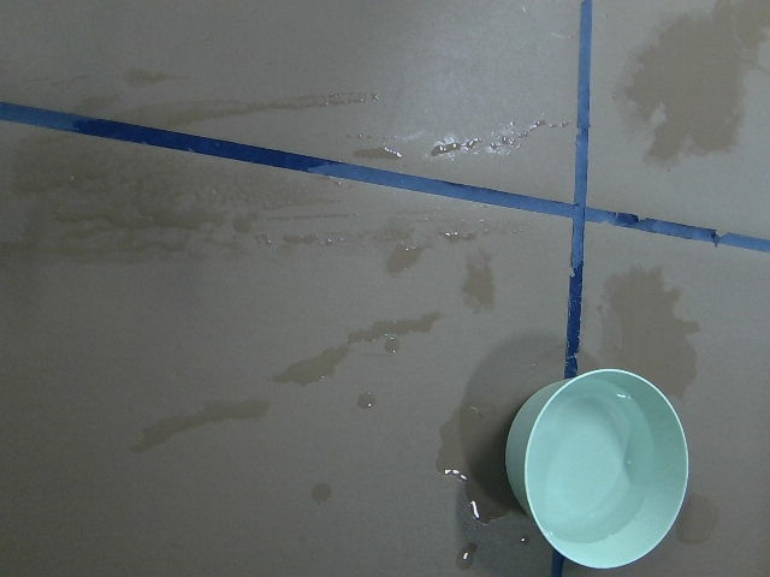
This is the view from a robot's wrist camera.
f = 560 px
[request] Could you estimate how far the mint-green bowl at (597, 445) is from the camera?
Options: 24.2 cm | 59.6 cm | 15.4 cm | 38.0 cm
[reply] 38.0 cm
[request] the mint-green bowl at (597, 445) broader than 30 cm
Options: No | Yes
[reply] No
